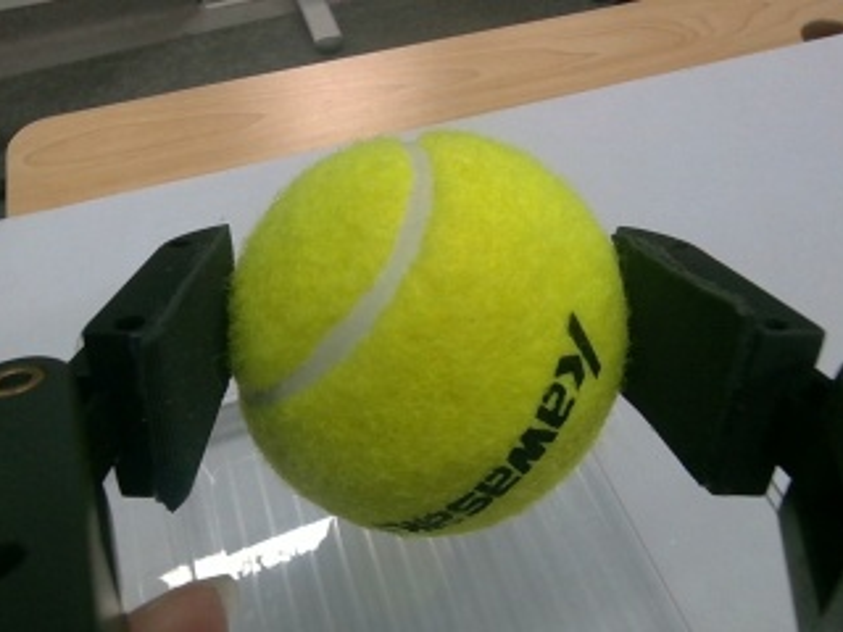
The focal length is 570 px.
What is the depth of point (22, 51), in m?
1.398
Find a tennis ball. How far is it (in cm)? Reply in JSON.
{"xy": [428, 296], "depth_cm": 7.8}
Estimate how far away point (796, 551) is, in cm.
7.2
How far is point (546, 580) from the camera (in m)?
0.185
